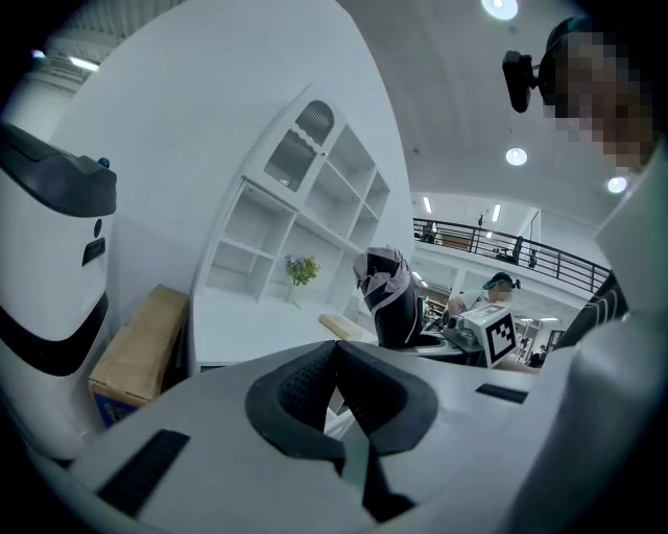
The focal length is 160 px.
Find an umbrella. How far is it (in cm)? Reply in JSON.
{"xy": [391, 297], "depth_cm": 19.5}
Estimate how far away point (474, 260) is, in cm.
384.4
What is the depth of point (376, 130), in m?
1.335
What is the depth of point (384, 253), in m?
0.209
